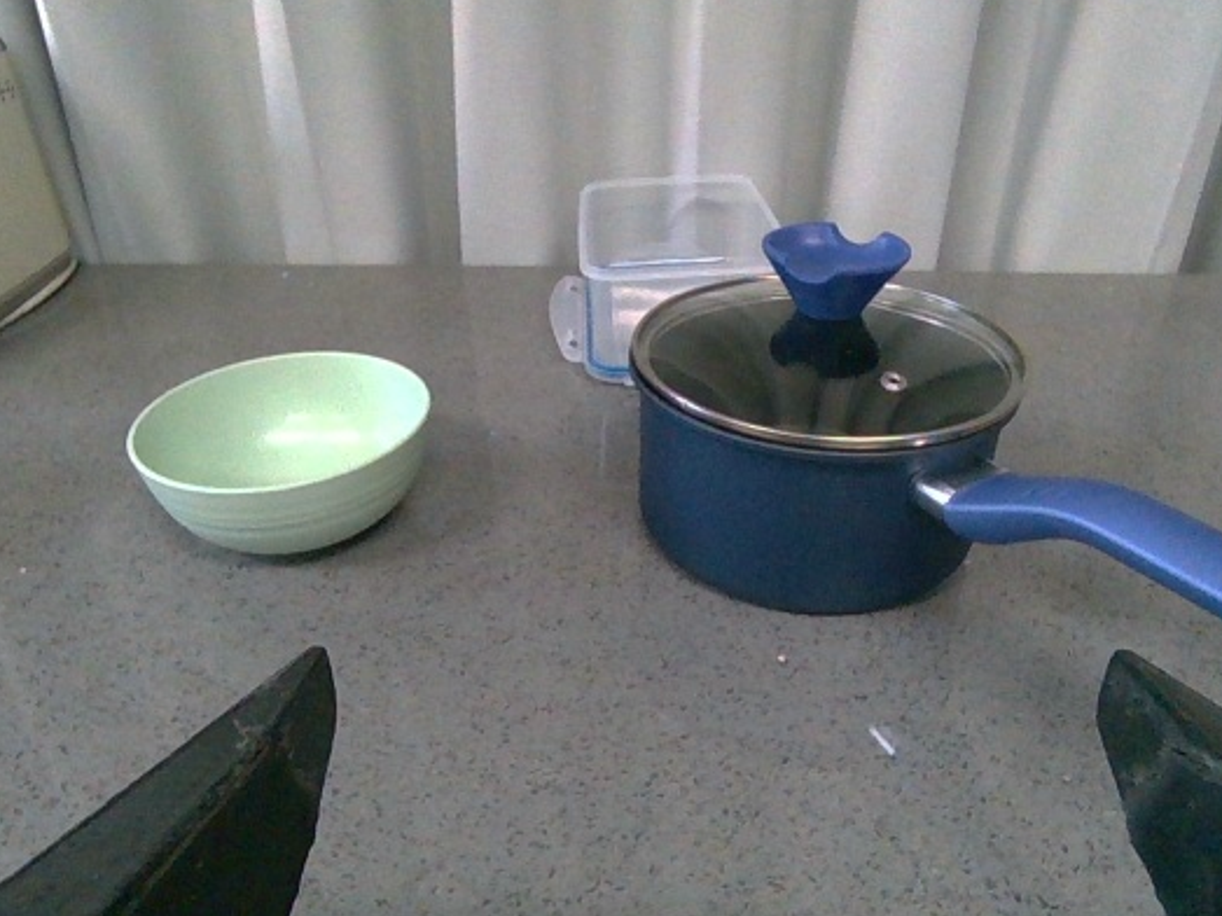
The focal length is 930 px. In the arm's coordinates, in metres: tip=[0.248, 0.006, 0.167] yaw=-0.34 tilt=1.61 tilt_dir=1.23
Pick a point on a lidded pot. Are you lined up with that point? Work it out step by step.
Lidded pot: pixel (821, 466)
Going straight down, the gripper lands: below the image
Offset right in the image ≈ 0.063 m
Offset up in the image ≈ 0.231 m
Image right, in the arm's axes = (cos(yaw), sin(yaw)) = (cos(-0.34), sin(-0.34)) = (0.943, -0.333)
Image up, in the arm's axes = (-sin(yaw), cos(yaw)) = (0.333, 0.943)
Move = offset right × image right + offset up × image up = 0.063 × (0.943, -0.333) + 0.231 × (0.333, 0.943) = (0.136, 0.197) m
New position = tip + move = (0.248, 0.006) + (0.136, 0.197) = (0.384, 0.203) m
Length of the move = √(0.136² + 0.197²) = 0.239 m
Lined up (within 0.02 m)? 0.239 ≥ 0.02, so no
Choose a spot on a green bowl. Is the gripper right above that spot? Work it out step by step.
Green bowl: pixel (283, 452)
Going straight down, the gripper lands: below the image
Offset right in the image ≈ -0.191 m
Offset up in the image ≈ 0.356 m
Image right, in the arm's axes = (cos(yaw), sin(yaw)) = (cos(-0.34), sin(-0.34)) = (0.943, -0.333)
Image up, in the arm's axes = (-sin(yaw), cos(yaw)) = (0.333, 0.943)
Move = offset right × image right + offset up × image up = -0.191 × (0.943, -0.333) + 0.356 × (0.333, 0.943) = (-0.062, 0.399) m
New position = tip + move = (0.248, 0.006) + (-0.062, 0.399) = (0.186, 0.405) m
Length of the move = √((-0.062)² + 0.399²) = 0.404 m
Lined up (within 0.02 m)? 0.404 ≥ 0.02, so no
